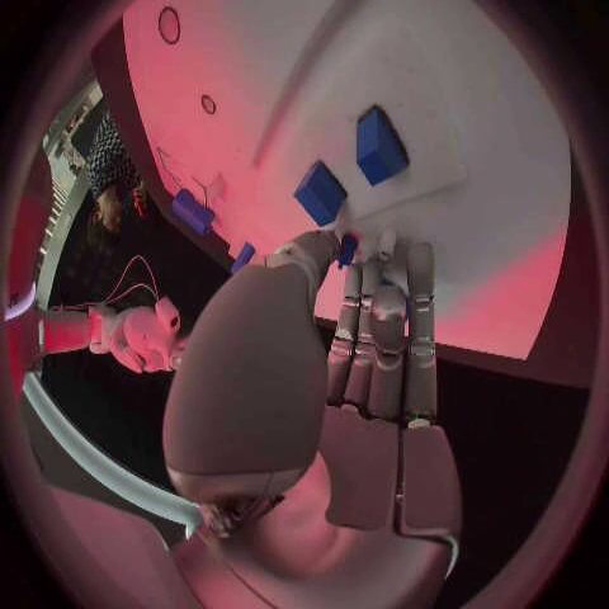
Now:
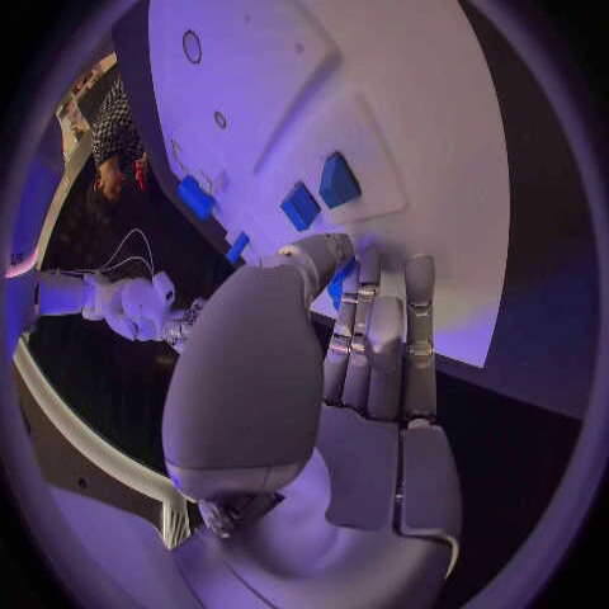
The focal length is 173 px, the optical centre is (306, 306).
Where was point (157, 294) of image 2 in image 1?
[161, 322]
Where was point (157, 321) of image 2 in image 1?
[164, 350]
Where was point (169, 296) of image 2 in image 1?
[174, 322]
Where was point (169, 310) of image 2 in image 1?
[175, 338]
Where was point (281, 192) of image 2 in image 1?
[292, 180]
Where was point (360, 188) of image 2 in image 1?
[407, 154]
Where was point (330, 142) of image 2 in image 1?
[363, 96]
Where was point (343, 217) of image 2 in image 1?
[377, 201]
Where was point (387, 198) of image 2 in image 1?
[443, 167]
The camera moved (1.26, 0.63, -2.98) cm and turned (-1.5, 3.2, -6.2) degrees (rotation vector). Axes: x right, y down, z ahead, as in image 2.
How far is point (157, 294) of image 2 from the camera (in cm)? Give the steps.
Match in image 1: (161, 322)
Lens distortion: too large to triangulate
Estimated depth ~ 28.4 cm
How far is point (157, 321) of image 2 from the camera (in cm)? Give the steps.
Match in image 1: (164, 350)
Lens distortion: too large to triangulate
Estimated depth ~ 28.1 cm
